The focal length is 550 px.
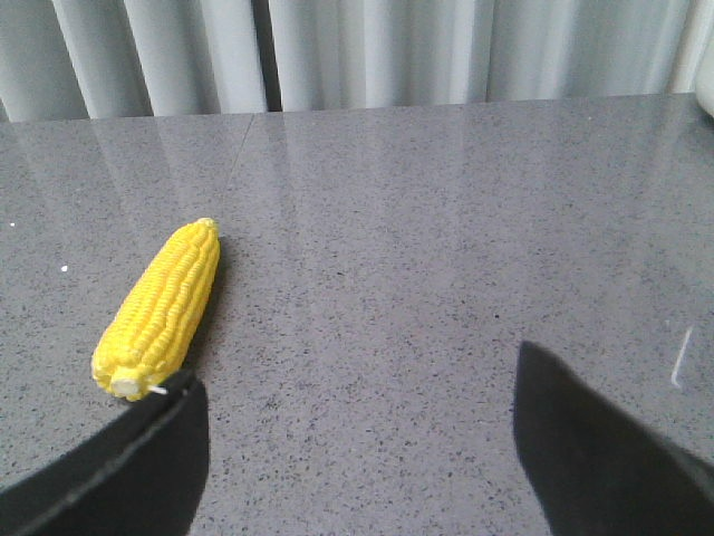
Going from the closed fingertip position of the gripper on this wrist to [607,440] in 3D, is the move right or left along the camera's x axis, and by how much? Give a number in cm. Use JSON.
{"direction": "right", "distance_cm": 3.4}

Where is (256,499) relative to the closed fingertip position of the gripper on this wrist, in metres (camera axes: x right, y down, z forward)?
(-0.053, 0.094, 0.168)

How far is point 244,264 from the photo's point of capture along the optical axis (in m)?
0.45

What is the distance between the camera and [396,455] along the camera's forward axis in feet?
0.99

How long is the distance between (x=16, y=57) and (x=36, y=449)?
1.907ft

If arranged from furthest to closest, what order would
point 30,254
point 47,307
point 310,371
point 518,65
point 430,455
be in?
point 518,65 > point 30,254 > point 47,307 > point 310,371 > point 430,455

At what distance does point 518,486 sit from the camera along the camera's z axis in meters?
0.28

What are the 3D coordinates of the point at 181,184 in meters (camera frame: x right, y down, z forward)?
(-0.179, -0.073, 0.573)

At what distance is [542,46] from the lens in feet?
2.29

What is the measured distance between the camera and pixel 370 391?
13.35 inches

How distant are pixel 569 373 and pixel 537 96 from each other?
2.291 ft

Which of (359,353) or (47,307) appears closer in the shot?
(359,353)

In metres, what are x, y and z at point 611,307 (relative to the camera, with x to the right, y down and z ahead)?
(0.183, 0.037, 0.392)

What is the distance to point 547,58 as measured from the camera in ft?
2.31

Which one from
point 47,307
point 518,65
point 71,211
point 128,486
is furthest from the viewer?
point 518,65

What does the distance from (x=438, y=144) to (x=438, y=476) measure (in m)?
0.42

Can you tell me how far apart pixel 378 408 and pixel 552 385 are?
0.24m

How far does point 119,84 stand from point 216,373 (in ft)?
1.73

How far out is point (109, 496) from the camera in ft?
0.24

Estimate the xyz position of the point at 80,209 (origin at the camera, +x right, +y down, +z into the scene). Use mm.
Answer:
(-265, -44, 539)

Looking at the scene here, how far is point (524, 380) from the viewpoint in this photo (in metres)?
0.11

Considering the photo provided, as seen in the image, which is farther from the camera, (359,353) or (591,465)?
(359,353)

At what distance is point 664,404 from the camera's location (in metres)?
0.32

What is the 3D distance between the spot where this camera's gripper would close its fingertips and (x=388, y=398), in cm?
22.5

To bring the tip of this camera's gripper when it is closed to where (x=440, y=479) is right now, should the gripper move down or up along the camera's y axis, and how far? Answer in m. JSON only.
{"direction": "down", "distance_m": 0.086}

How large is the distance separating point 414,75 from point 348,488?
0.57 m

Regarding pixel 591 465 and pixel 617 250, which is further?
pixel 617 250
